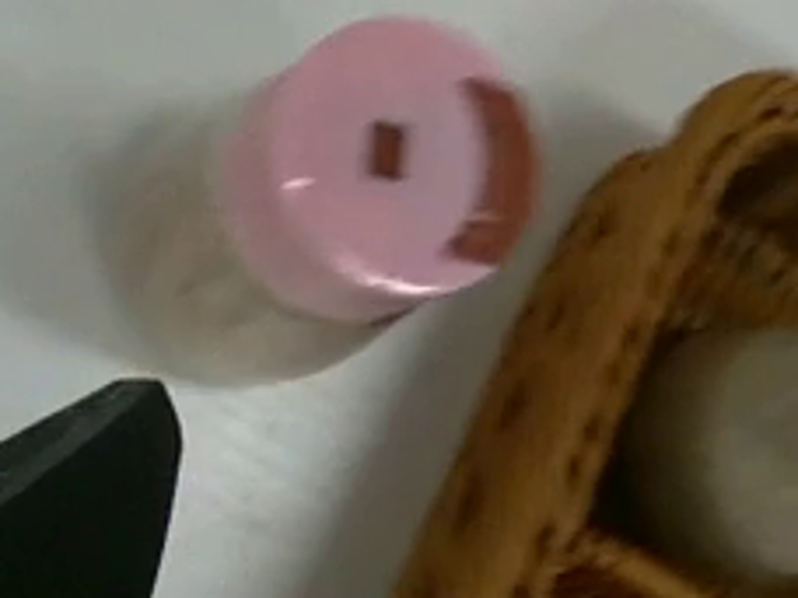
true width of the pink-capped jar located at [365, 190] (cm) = 4.4
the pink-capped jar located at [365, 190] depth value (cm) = 21.6
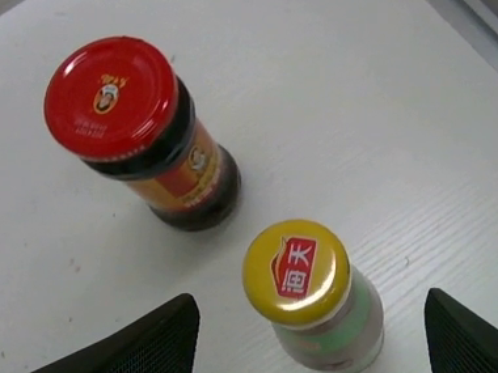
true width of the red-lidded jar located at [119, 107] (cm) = 5.8
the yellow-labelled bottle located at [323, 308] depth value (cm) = 15.4
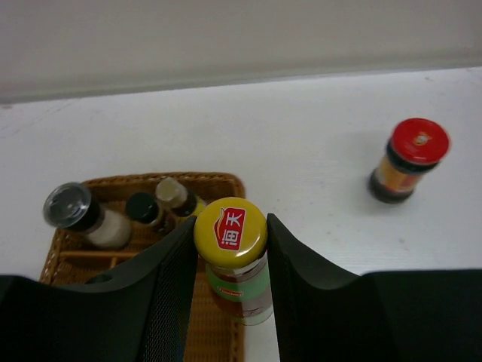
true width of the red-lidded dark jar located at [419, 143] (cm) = 5.8
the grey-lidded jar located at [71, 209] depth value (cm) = 37.3
